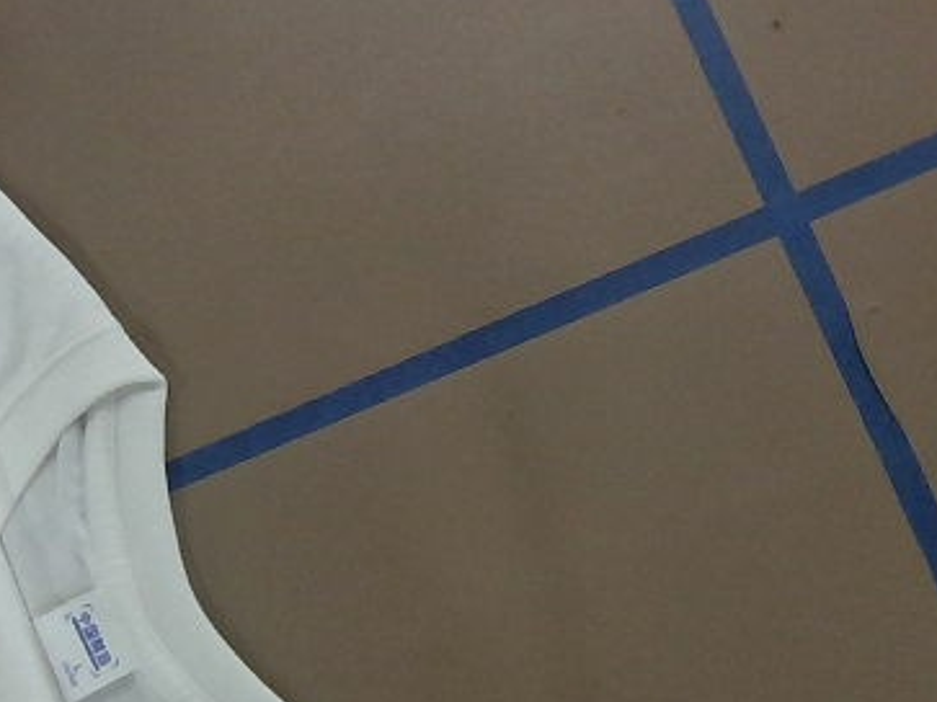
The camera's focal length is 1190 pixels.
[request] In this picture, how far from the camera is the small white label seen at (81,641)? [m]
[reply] Around 0.390 m.
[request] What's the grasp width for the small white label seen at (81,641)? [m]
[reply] Around 0.024 m across.
